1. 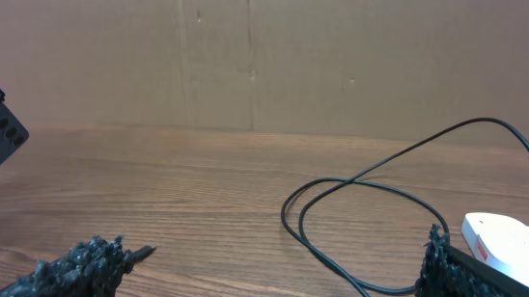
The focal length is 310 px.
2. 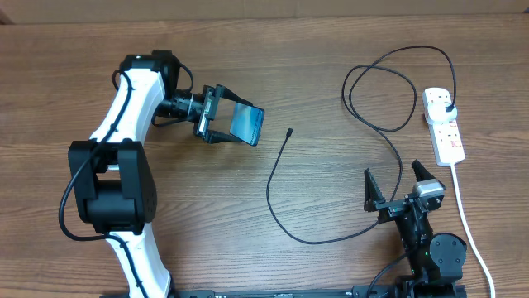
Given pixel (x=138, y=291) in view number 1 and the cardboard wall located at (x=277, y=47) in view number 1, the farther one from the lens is the cardboard wall located at (x=277, y=47) in view number 1.
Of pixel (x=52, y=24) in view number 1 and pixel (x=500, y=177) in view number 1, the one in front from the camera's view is pixel (x=500, y=177) in view number 1.
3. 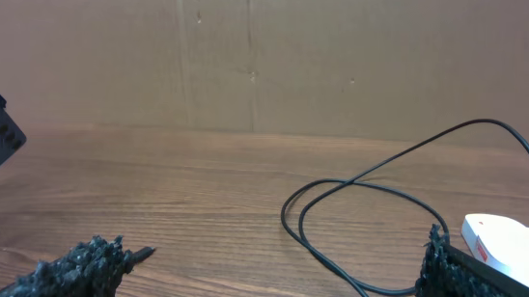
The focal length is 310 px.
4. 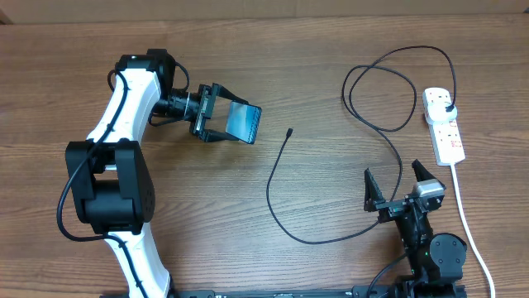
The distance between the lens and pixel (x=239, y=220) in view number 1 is 0.403 metres.
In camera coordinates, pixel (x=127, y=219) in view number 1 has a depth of 0.412 metres.
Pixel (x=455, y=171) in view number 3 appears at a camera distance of 0.492 metres.
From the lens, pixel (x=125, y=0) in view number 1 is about 0.613 metres away.
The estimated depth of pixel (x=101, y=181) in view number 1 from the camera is 0.506 metres.
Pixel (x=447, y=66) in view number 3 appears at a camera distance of 0.532 metres.
